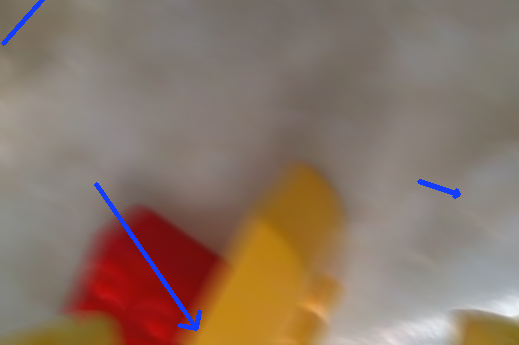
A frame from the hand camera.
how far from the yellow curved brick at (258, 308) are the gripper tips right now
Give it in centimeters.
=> 1.7 cm from the fingertips.
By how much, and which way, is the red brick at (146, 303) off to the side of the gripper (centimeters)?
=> 3.4 cm left to line up with the red brick at (146, 303).
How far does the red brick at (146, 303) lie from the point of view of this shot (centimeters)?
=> It's roughly 13.2 cm from the lens.
